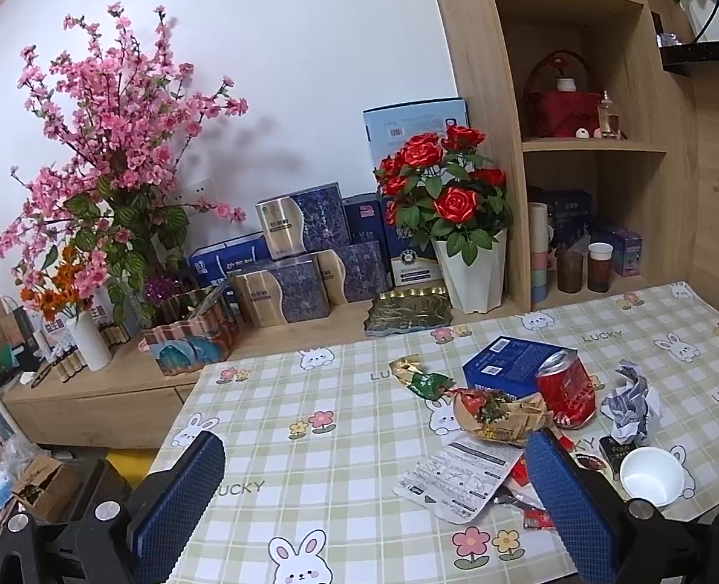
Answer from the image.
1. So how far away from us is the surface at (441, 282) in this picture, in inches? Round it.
around 41 inches
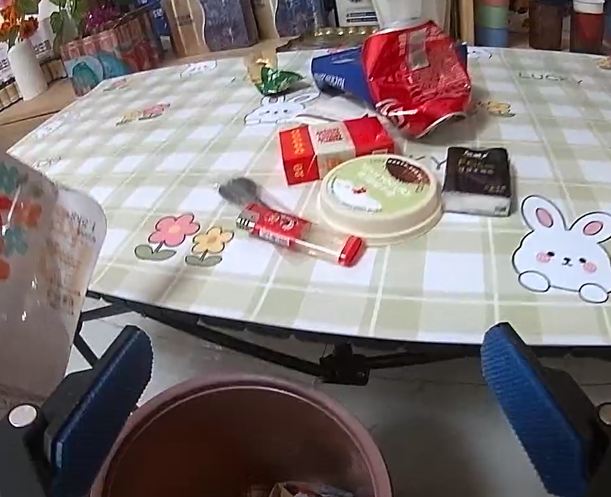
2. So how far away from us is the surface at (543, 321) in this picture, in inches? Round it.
around 7 inches
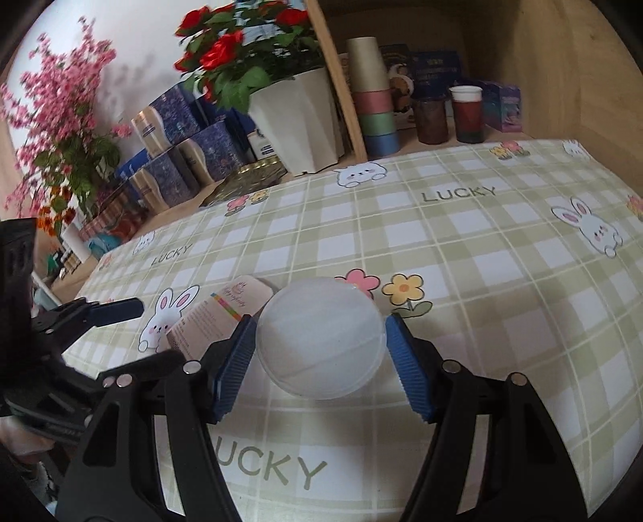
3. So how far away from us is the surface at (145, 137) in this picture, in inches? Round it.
around 21 inches
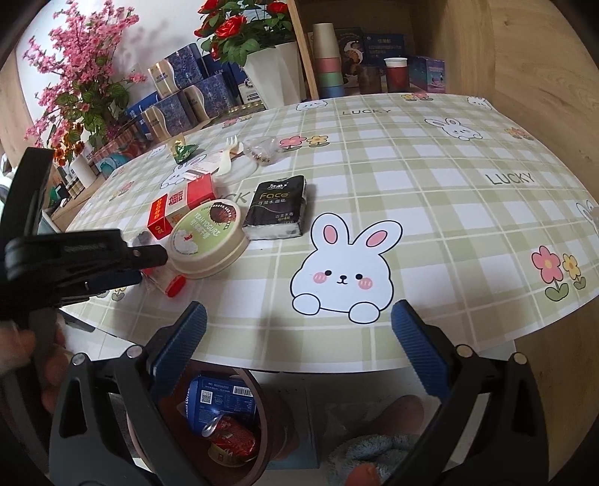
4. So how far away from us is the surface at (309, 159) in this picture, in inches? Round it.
around 11 inches
